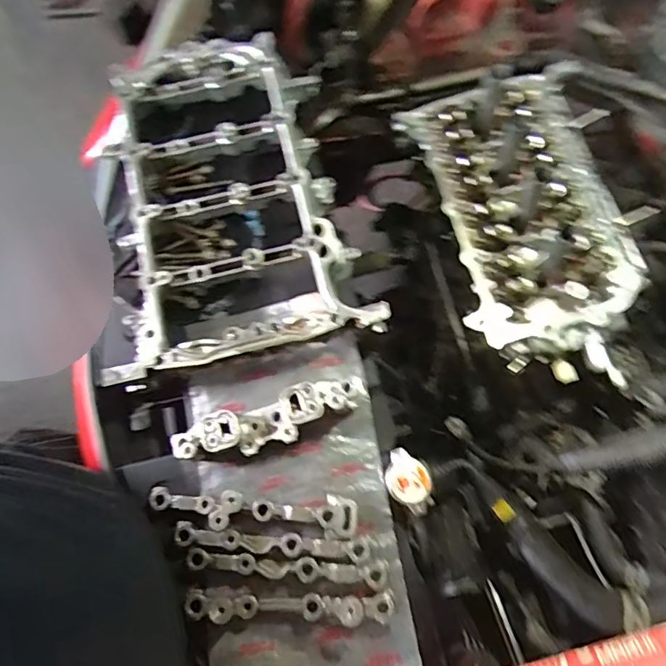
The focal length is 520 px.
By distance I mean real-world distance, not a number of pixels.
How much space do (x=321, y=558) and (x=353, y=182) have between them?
3.026 ft

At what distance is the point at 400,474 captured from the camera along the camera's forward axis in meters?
0.50

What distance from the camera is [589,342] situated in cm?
65.3

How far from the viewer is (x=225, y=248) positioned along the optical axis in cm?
59.6

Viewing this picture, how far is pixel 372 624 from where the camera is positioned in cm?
47.0

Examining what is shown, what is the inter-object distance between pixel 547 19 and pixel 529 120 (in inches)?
11.48

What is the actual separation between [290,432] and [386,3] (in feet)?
2.34

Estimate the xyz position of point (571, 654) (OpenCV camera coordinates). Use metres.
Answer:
(0.181, 0.244, 0.393)

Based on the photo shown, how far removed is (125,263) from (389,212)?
584 mm

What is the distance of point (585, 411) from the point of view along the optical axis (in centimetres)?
77.0

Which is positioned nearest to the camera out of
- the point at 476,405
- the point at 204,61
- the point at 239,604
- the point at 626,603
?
the point at 239,604

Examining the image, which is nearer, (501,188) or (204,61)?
(204,61)

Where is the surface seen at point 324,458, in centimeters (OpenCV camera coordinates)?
(-0.8, 12.7, 52.0)

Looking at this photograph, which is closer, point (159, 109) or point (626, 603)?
point (626, 603)

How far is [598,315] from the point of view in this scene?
2.097 ft

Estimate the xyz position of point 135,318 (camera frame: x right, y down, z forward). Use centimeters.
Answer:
(-22.1, -1.6, 57.9)

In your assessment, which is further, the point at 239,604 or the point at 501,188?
the point at 501,188

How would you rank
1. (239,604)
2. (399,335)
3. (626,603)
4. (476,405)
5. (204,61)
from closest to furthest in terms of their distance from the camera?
(239,604), (626,603), (204,61), (476,405), (399,335)

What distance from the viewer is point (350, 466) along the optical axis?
1.701 feet

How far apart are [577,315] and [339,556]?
40.7cm

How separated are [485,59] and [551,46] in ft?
0.41

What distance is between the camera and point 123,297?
1.997 feet

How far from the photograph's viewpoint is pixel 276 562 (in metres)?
0.48
